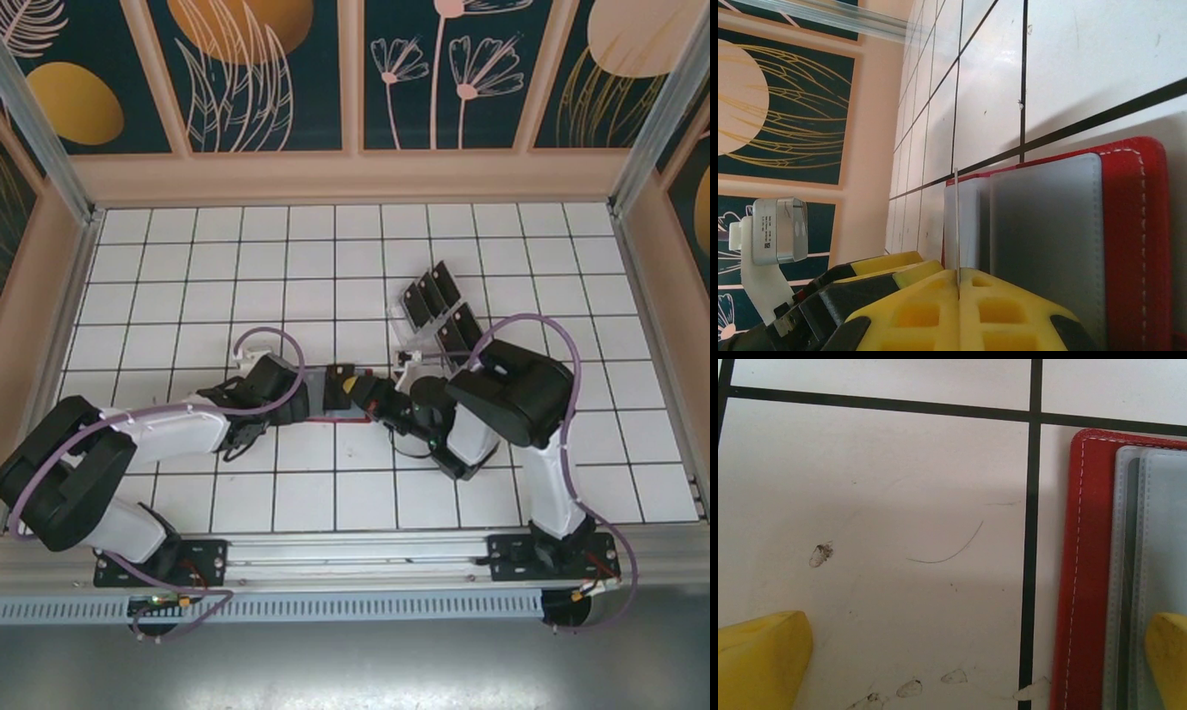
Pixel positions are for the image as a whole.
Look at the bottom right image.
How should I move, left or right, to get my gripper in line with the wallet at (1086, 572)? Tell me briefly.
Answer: Right.
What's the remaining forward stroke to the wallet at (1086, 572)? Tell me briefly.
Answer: The wallet at (1086, 572): 13 mm.
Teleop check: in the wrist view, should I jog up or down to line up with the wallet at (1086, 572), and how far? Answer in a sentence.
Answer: You need 9 mm up.
